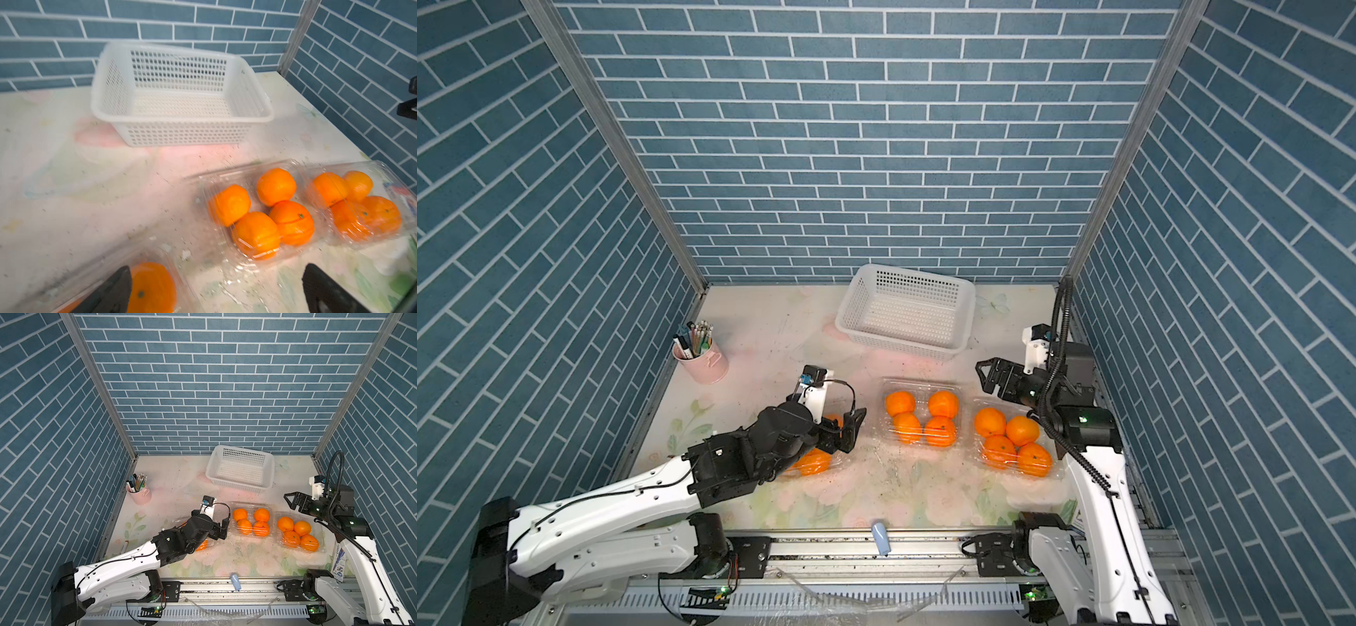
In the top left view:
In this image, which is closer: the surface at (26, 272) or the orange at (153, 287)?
the orange at (153, 287)

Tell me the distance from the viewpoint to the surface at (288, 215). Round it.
roughly 28 cm

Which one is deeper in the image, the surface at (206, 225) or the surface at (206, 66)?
the surface at (206, 66)

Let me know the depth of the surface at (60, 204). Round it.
roughly 30 cm

